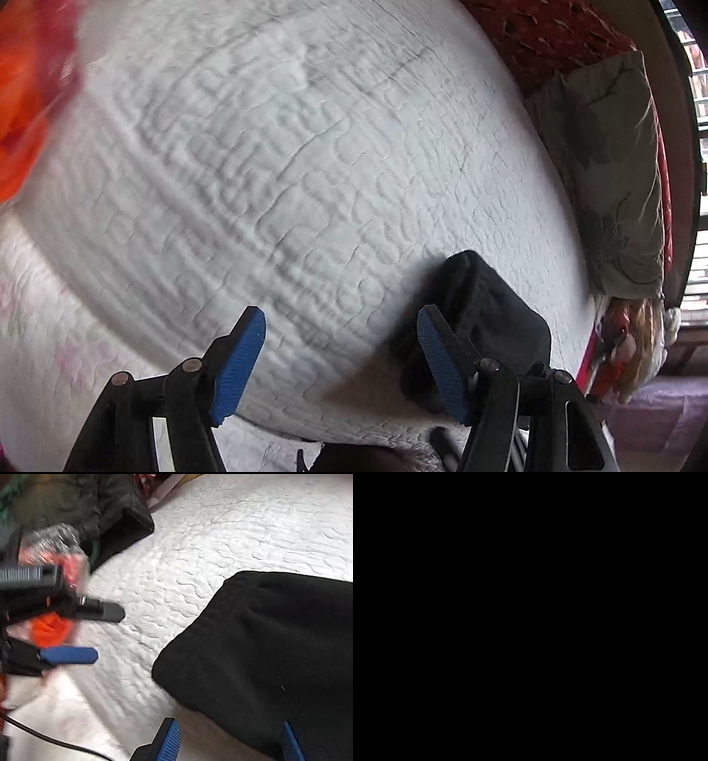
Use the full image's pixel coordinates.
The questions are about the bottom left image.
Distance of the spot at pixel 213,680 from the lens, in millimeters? 152
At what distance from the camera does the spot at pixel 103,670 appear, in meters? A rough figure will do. 0.30
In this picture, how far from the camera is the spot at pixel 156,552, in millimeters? 371
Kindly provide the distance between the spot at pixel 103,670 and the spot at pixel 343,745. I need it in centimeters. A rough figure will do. 27
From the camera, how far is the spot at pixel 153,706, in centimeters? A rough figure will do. 22
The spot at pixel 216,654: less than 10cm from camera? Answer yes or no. no
